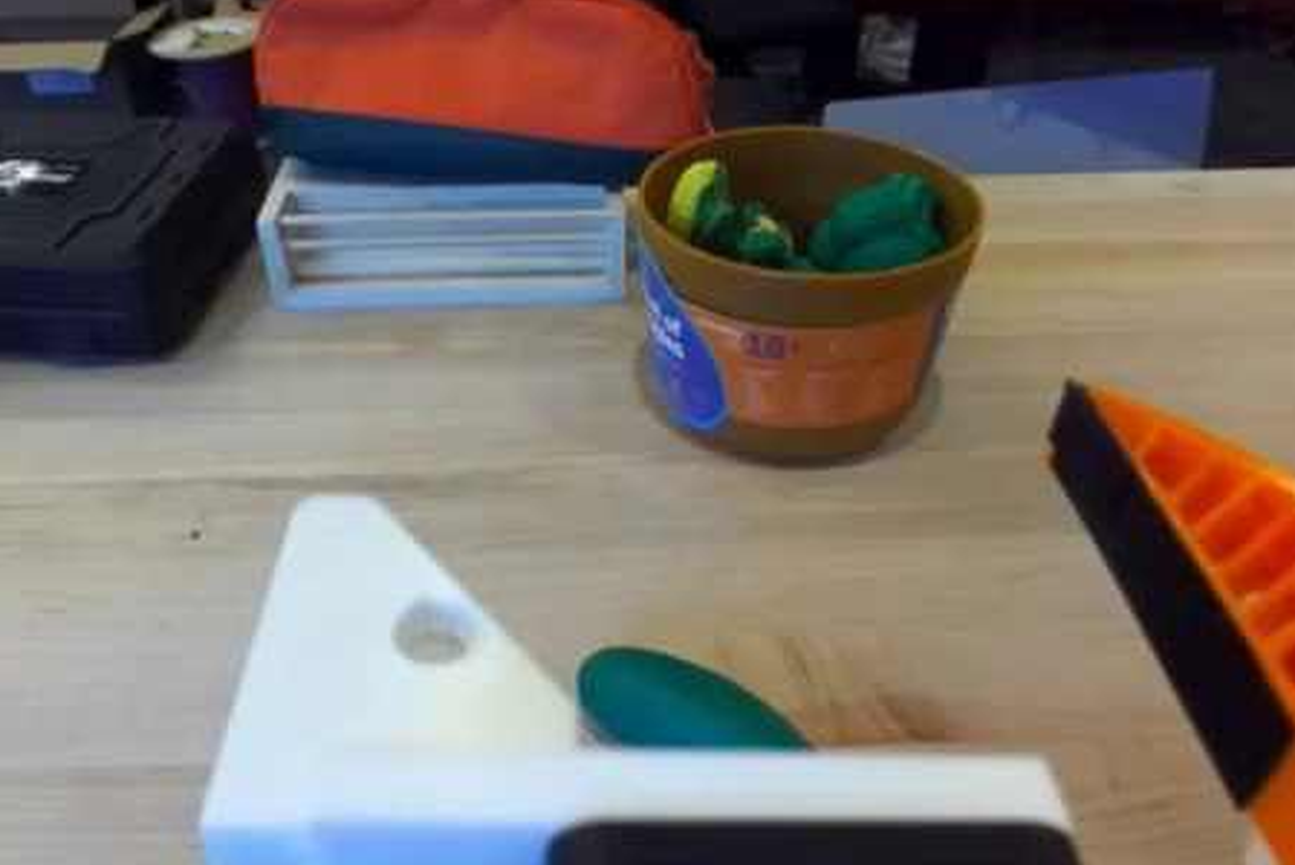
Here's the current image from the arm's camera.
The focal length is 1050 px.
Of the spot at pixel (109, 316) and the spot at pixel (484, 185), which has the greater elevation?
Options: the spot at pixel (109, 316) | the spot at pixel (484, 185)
the spot at pixel (484, 185)
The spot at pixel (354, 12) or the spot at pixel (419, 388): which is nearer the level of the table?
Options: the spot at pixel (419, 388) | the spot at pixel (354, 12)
the spot at pixel (419, 388)
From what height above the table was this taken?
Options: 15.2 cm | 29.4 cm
29.4 cm
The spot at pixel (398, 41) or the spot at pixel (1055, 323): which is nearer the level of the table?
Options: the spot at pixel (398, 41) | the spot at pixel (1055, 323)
the spot at pixel (1055, 323)
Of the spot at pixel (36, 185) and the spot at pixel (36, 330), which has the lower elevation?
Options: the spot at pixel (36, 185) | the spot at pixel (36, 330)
the spot at pixel (36, 330)
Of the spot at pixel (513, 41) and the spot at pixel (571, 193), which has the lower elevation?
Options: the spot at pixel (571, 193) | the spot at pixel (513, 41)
the spot at pixel (571, 193)
